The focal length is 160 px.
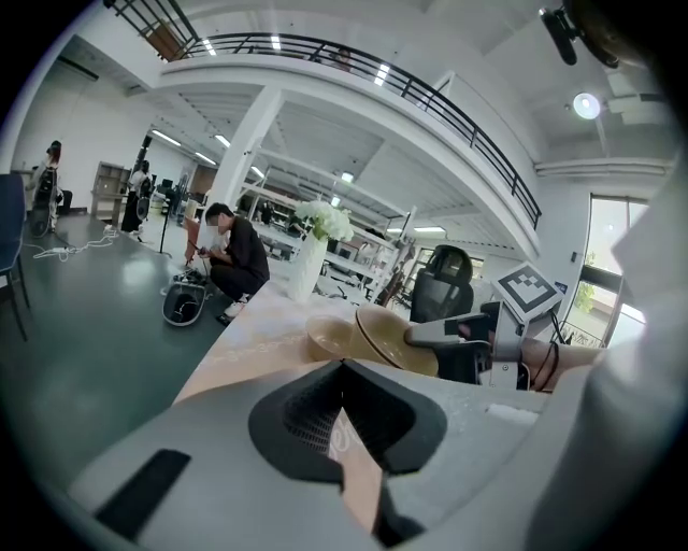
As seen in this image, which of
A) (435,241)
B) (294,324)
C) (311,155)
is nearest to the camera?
(294,324)

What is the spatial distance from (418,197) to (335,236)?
351.4 centimetres

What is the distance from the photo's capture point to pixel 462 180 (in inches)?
62.04

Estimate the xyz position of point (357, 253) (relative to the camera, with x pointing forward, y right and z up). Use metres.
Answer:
(2.477, 0.243, 0.371)

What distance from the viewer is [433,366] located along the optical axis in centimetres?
16.7

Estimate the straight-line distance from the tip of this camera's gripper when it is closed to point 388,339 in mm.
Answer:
124

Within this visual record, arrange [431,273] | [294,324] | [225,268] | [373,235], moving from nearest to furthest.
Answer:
[294,324], [431,273], [225,268], [373,235]

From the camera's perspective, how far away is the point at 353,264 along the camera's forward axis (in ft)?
6.736

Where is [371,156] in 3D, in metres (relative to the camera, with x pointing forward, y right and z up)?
(2.378, 0.508, 2.065)

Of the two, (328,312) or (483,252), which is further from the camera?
(483,252)

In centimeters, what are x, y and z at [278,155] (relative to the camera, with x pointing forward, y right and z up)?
(139.4, -64.9, 126.7)

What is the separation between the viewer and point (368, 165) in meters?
2.407

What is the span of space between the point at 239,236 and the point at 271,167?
55.32 inches

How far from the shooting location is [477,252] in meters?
3.628

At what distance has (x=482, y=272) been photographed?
11.139 ft

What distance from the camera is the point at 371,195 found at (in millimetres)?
1642

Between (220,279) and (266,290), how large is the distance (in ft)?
3.246

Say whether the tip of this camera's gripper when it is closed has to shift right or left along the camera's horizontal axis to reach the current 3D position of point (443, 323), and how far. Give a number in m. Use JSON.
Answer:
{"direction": "right", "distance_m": 0.113}

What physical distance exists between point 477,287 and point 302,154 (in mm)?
5008

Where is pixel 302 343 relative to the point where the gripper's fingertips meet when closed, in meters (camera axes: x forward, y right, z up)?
(0.164, -0.077, -0.065)

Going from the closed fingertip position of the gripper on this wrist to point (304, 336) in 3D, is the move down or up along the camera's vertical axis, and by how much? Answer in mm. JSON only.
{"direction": "down", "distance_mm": 59}

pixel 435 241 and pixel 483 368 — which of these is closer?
pixel 483 368

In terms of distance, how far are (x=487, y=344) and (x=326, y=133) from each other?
10.544 ft

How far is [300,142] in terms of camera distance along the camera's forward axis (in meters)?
2.637

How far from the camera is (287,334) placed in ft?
0.929

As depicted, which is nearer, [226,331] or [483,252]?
[226,331]

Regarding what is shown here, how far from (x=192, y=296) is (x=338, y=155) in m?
3.242
